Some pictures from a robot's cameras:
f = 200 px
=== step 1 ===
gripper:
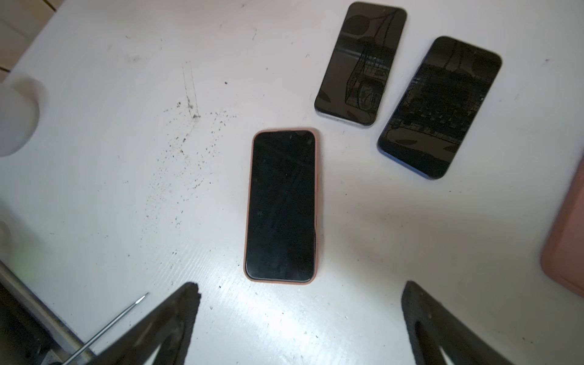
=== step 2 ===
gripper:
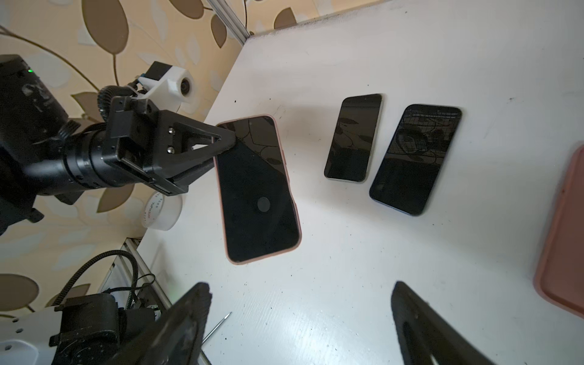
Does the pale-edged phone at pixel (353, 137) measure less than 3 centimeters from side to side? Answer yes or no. No
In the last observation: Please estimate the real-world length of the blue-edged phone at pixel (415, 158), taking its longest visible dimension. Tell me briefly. A ruler laid along the blue-edged phone at pixel (415, 158) would read about 14.7 centimeters.
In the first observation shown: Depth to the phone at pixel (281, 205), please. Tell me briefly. The phone at pixel (281, 205) is at a depth of 21.5 centimeters.
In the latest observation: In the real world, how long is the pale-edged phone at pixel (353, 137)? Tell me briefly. Tip to tip, the pale-edged phone at pixel (353, 137) measures about 14.5 centimeters.
